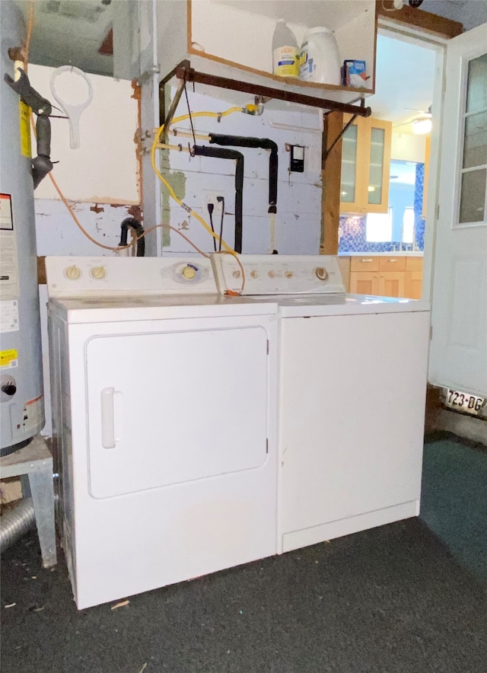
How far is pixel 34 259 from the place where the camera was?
158 cm

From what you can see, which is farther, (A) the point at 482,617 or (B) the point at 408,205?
(B) the point at 408,205

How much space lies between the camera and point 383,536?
176 cm

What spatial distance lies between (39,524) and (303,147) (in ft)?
6.78

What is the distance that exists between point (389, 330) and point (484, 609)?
89 centimetres

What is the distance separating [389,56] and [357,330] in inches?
119

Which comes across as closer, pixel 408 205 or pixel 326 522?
pixel 326 522

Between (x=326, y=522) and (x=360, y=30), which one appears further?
(x=360, y=30)

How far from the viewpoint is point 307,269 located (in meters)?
2.08

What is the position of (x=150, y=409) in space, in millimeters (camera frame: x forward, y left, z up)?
(1337, 263, -207)

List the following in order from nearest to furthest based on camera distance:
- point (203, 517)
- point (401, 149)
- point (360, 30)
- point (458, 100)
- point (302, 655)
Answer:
point (302, 655), point (203, 517), point (360, 30), point (458, 100), point (401, 149)

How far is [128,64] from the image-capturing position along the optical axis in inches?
83.8

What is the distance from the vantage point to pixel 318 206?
254 centimetres

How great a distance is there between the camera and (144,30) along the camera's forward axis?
2072mm

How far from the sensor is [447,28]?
105 inches

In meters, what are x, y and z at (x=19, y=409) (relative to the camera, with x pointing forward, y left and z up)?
(1.48, 0.70, -0.23)

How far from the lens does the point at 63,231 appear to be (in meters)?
2.02

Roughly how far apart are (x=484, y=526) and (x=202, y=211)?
1.79 metres

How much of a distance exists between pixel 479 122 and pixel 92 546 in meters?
2.82

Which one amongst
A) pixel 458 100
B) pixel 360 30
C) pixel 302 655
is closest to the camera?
pixel 302 655

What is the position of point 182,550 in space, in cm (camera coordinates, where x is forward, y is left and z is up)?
(144, 19, -65)

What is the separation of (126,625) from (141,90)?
2.05 m

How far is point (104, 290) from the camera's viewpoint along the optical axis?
1.72 m
